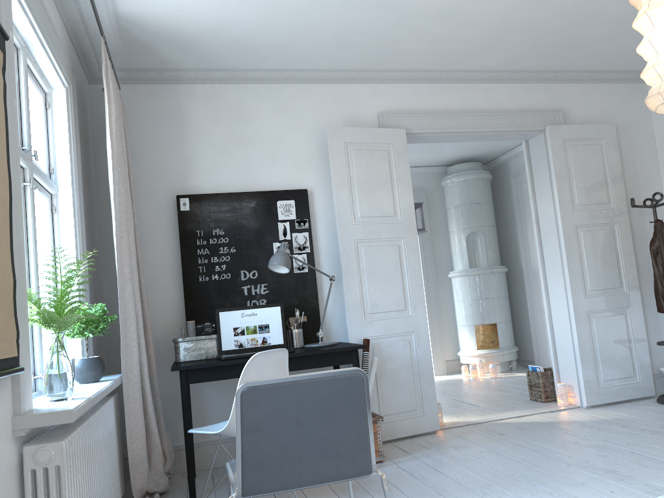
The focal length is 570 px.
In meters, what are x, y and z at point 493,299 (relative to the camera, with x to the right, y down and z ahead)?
(2.03, 0.50, 7.26)

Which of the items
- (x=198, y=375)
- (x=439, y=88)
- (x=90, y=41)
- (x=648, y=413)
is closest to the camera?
(x=198, y=375)

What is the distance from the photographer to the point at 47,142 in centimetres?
307

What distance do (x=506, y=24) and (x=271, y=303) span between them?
254cm

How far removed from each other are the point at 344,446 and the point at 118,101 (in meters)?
2.69

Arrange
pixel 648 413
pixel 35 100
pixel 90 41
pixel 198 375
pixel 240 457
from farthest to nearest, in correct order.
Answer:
pixel 648 413 > pixel 90 41 > pixel 198 375 > pixel 35 100 > pixel 240 457

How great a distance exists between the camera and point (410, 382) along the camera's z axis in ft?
14.0

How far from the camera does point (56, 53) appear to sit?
2.88m

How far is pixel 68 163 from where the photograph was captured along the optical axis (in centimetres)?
312

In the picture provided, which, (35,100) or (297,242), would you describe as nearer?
(35,100)

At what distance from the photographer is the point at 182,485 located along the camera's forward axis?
3594mm

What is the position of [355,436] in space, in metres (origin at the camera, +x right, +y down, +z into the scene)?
(0.07, 0.57, 1.85)

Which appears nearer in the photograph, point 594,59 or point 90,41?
point 90,41

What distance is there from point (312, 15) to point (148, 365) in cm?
243

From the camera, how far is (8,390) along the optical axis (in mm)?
1811

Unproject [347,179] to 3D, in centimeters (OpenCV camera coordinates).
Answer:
(12, -60, 427)

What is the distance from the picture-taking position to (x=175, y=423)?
3951mm

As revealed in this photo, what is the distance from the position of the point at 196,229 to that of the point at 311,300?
3.18 ft

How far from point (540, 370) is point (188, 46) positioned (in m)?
3.91

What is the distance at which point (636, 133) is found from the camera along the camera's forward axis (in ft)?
16.8

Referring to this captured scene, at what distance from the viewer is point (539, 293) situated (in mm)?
7137

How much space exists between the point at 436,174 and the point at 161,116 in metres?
4.66
